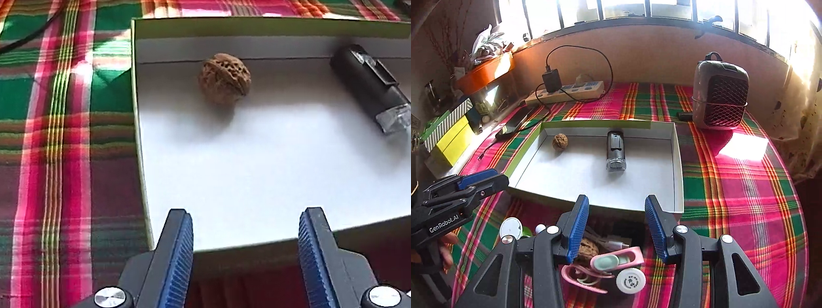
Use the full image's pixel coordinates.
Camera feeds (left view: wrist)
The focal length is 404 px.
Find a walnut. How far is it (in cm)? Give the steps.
Position in the image: (223, 79)
Edge pixels: (206, 61), (241, 100)
Apparent span = √((241 − 206)² + (100 − 61)²) = 52 px
Physical span ≈ 3.0 cm
Distance = focal length × physical span ÷ apparent span = 404 × 3.0 ÷ 52 = 23.3 cm
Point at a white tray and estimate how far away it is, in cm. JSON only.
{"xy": [278, 177], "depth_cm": 20.8}
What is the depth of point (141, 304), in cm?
7.6
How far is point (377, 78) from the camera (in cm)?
24.3
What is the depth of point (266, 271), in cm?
17.1
